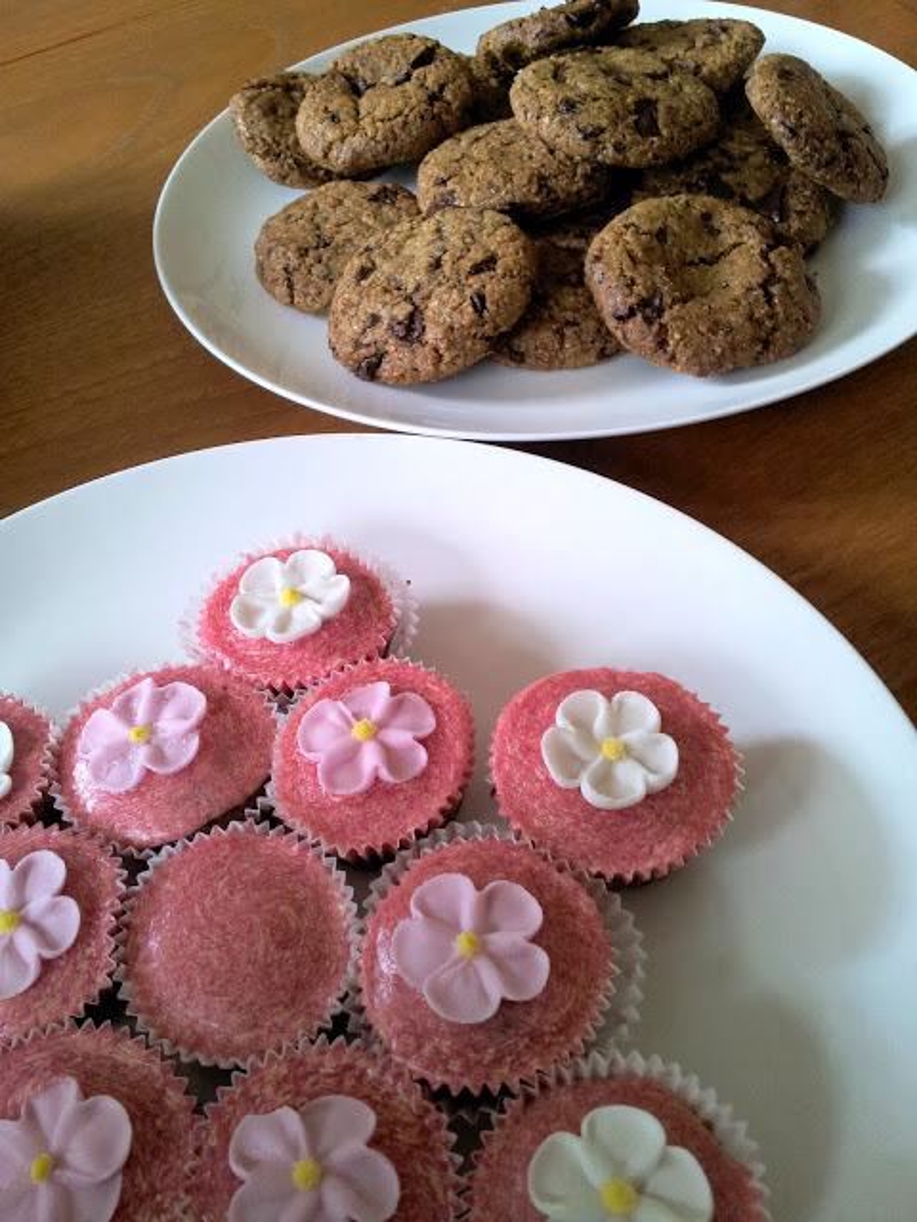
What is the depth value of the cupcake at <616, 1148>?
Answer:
Roughly 0.293m
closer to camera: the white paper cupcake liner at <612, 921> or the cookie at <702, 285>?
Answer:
The white paper cupcake liner
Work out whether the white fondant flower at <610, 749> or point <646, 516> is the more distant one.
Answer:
Point <646, 516>
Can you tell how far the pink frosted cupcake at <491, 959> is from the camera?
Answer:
Roughly 0.320m
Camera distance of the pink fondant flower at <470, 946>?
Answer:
Roughly 0.318m
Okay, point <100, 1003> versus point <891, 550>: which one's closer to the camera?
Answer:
Point <100, 1003>
